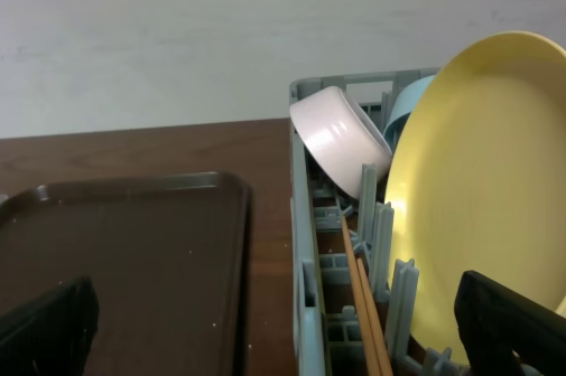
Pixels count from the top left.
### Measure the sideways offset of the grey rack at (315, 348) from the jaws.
Something like 0.020 m to the right.

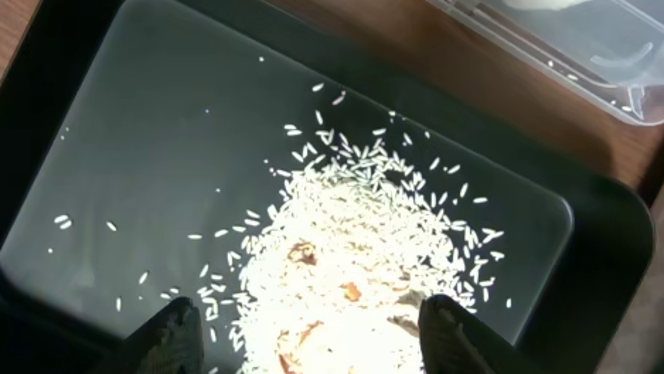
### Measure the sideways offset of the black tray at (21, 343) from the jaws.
Something like 0.129 m to the left.

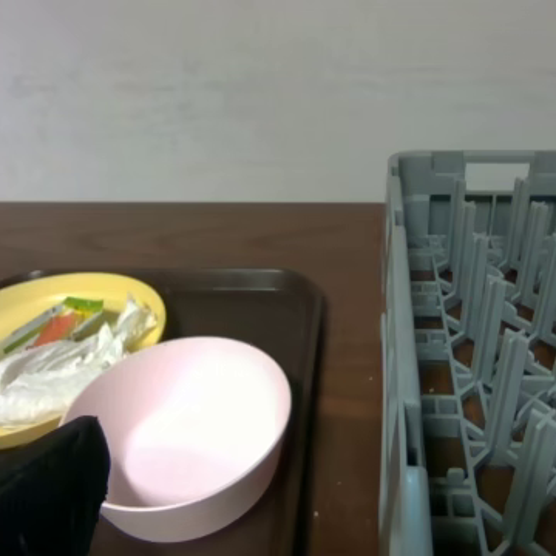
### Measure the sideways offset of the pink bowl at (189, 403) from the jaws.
Something like 0.096 m to the left.

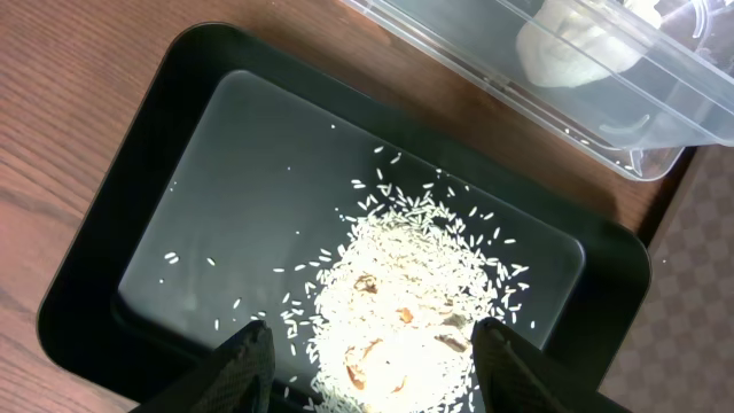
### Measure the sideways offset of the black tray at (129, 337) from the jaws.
Something like 0.139 m to the left.

